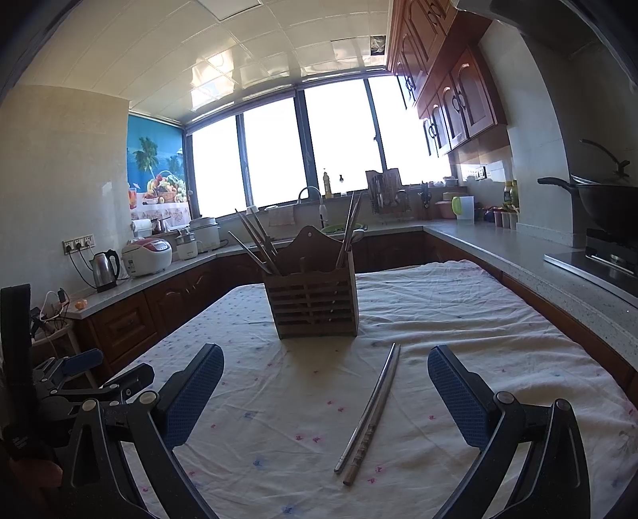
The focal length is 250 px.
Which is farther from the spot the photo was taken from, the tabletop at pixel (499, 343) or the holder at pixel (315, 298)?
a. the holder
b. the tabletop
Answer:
a
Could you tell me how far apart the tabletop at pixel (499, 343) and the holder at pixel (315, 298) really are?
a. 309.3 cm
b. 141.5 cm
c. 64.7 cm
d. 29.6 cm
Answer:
d
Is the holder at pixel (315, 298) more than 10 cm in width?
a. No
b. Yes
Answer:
b
